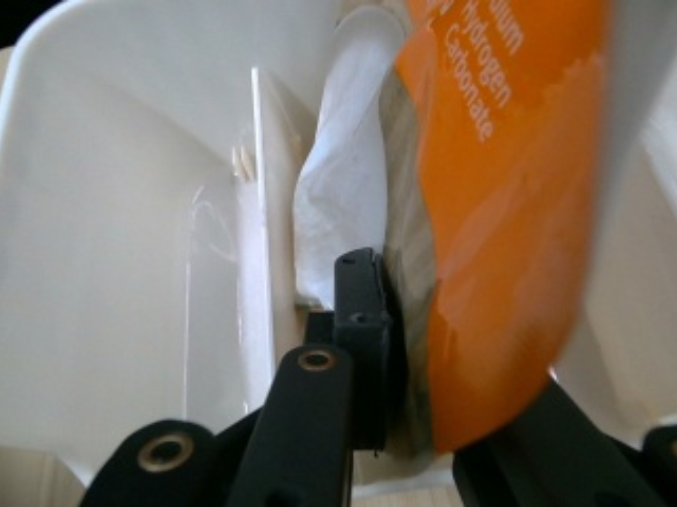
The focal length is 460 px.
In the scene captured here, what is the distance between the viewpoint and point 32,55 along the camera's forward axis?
0.435 ft

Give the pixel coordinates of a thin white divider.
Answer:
(261,212)

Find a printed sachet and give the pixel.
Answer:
(508, 212)

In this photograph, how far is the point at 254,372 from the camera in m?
0.176

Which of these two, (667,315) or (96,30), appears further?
(667,315)

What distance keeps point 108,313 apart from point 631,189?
0.662 ft

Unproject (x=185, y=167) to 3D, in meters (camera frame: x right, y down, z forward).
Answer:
(-0.066, -0.037, 0.198)

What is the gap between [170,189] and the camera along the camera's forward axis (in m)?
0.194

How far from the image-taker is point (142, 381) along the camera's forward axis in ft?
0.506

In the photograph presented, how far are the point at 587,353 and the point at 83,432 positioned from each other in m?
0.162

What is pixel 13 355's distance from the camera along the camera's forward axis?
0.109m

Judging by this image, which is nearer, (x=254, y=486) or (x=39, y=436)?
(x=254, y=486)

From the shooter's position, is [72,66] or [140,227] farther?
[140,227]

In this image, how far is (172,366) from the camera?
17.4 cm

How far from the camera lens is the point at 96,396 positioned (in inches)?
5.17

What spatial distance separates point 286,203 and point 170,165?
0.229ft

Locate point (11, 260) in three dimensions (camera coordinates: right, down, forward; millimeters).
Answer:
(-82, 2, 114)

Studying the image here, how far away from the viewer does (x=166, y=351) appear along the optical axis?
0.173 meters

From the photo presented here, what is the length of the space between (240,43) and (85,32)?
4.7 cm
